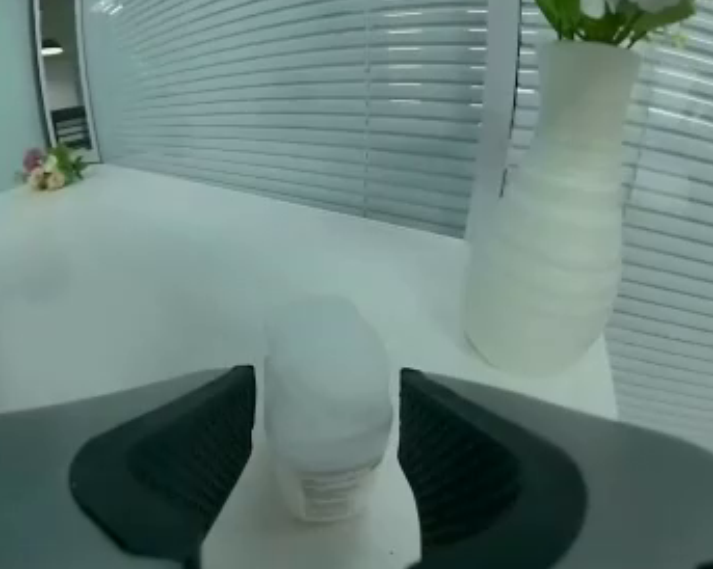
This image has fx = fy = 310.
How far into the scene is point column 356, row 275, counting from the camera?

Point column 356, row 275 sits about 31.5 cm away.

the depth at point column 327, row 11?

29.8 cm or so.

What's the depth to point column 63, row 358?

Close to 18.6 cm.

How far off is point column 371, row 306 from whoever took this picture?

I'd estimate 28.1 cm.

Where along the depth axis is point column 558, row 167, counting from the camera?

It's 14.3 cm away.

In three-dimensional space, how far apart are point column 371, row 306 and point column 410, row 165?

Estimated: 19.8 cm.

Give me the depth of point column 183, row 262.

Its depth is about 30.6 cm.

